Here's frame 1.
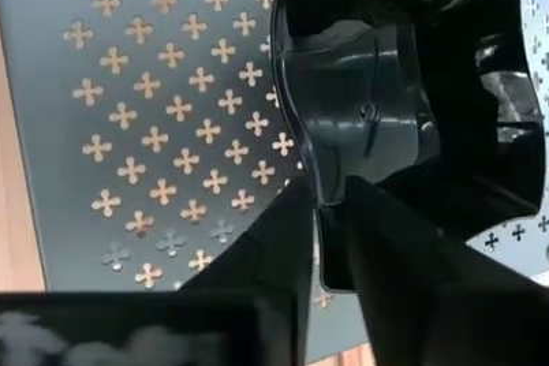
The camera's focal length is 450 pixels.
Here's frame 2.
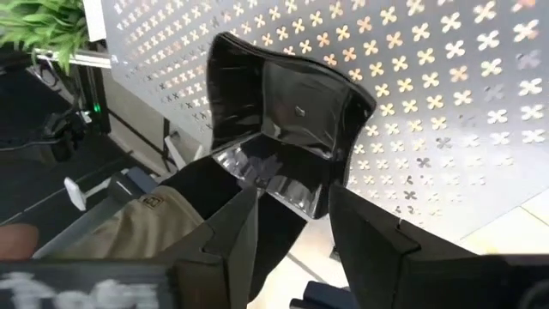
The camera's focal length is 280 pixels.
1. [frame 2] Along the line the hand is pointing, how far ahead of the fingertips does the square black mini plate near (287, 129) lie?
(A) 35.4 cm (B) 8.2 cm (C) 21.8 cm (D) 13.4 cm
B
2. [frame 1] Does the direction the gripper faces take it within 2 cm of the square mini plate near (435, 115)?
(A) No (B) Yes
A
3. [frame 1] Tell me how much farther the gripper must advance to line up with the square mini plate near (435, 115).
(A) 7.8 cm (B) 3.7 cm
B
